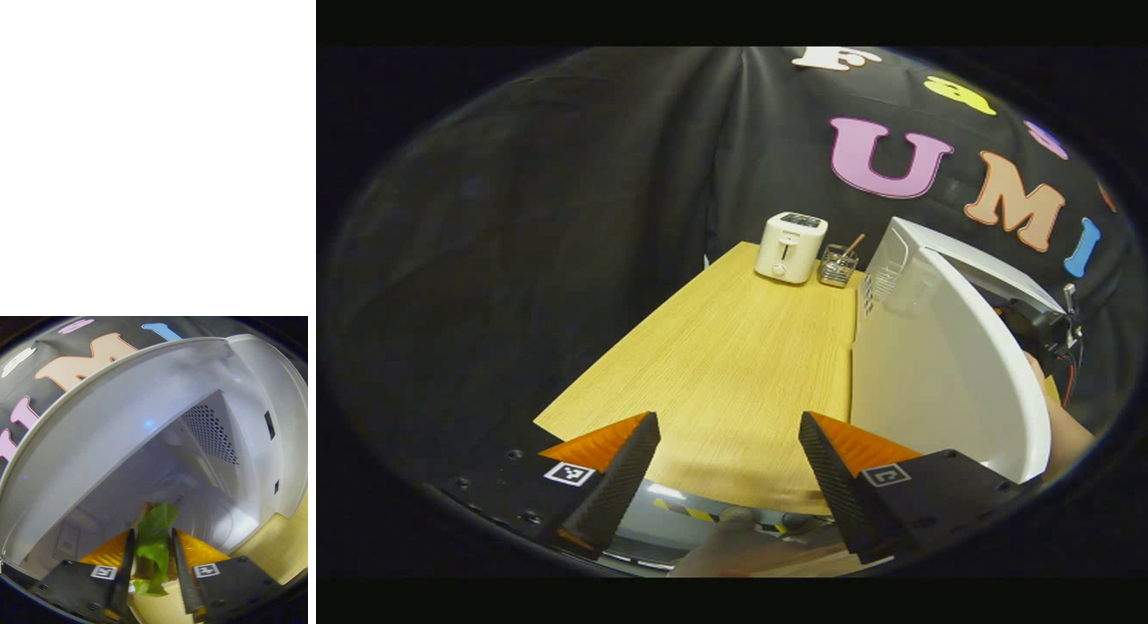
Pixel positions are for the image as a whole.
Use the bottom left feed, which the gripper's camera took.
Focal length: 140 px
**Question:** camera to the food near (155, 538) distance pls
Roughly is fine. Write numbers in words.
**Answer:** Ten centimetres.

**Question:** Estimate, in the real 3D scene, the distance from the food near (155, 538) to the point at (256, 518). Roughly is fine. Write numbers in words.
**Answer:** Fourteen centimetres.

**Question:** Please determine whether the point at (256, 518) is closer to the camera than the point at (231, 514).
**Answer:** Yes.

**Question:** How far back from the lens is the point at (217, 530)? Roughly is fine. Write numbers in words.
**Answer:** Sixteen centimetres.

